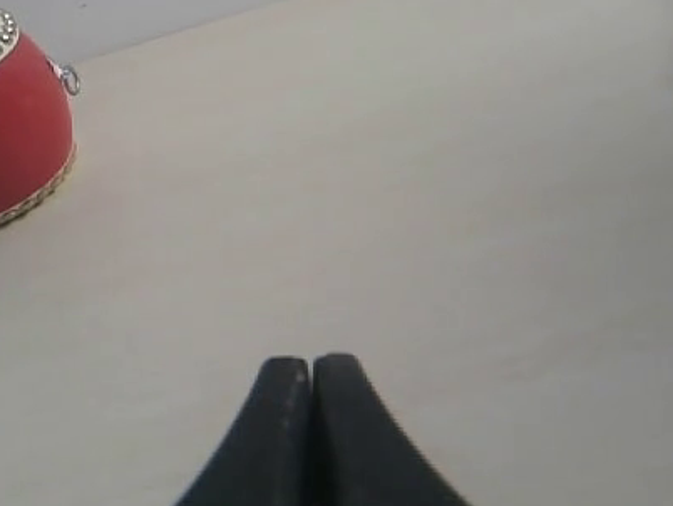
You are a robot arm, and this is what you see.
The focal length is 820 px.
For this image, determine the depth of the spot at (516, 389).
326 mm

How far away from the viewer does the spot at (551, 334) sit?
342 mm

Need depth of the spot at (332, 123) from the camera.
498 mm

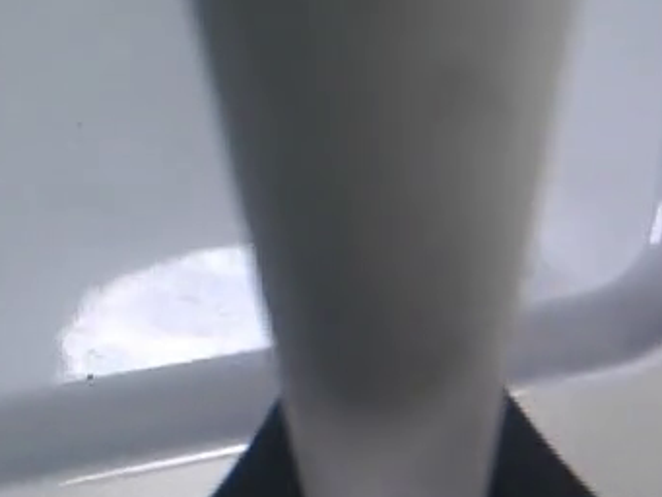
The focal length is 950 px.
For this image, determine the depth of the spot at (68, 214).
171 mm

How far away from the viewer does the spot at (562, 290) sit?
207 mm

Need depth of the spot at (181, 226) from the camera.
177 mm

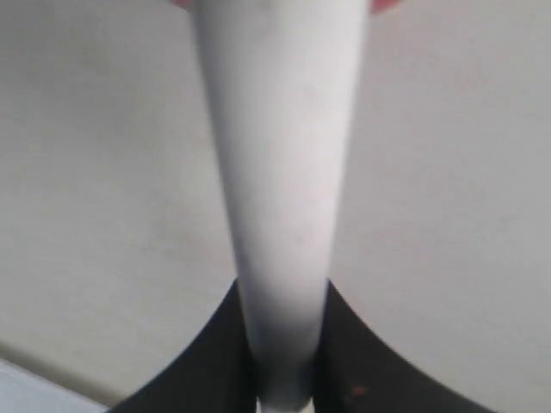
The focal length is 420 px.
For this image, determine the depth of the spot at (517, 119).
185 mm

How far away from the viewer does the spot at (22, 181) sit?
227 mm

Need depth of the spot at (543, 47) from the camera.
176 mm

